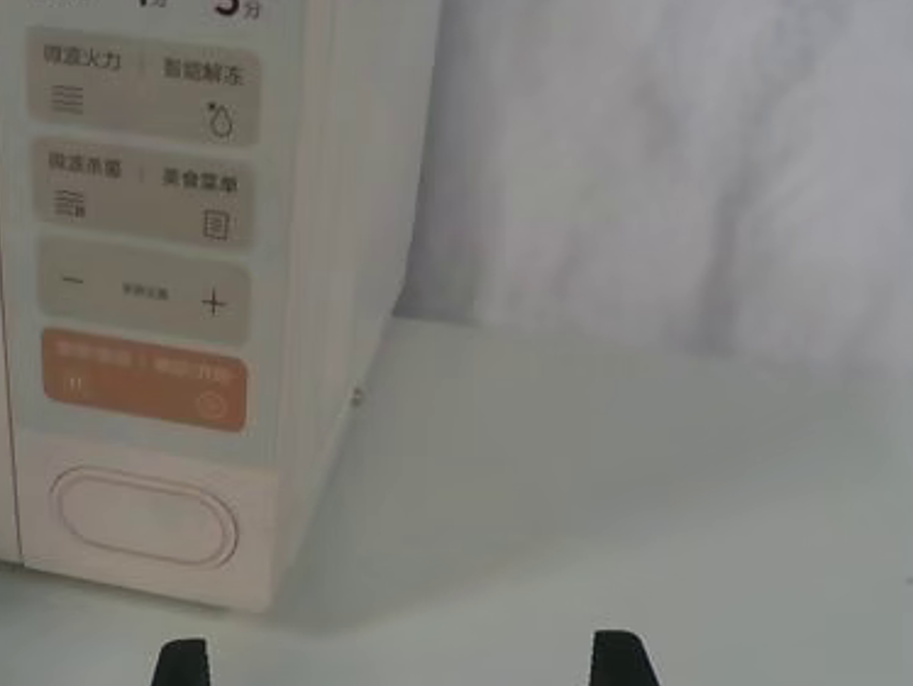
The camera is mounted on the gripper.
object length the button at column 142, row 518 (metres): 0.056
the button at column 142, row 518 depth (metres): 0.281
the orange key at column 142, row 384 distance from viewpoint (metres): 0.261
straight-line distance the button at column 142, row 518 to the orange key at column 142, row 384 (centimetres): 4.5
